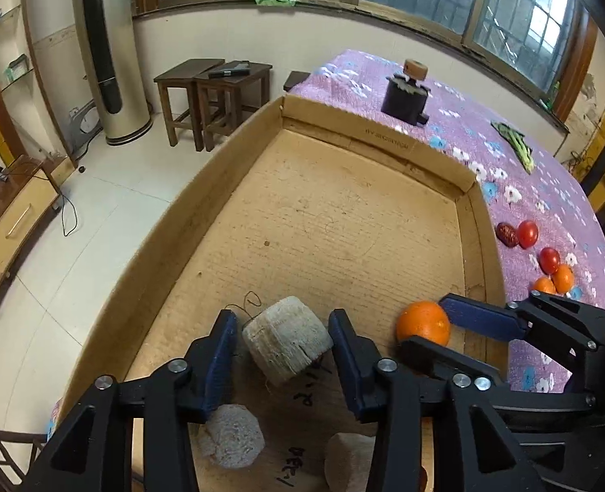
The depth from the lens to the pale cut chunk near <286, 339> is 10cm.
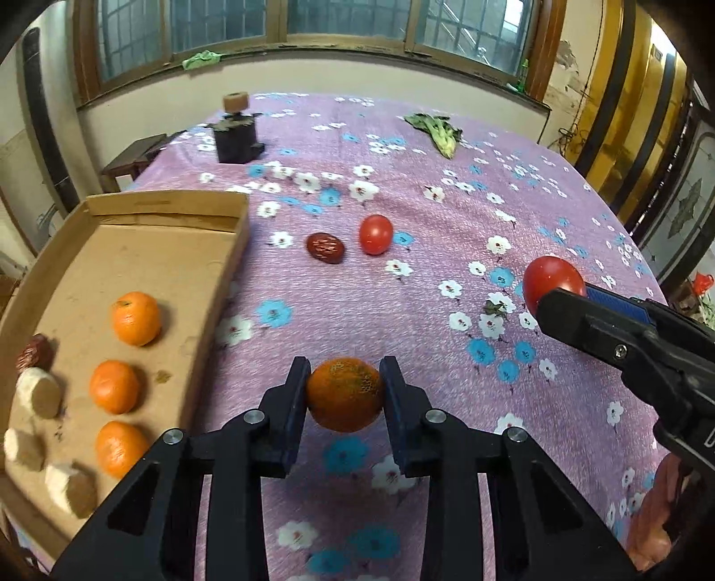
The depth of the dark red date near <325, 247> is 20cm.
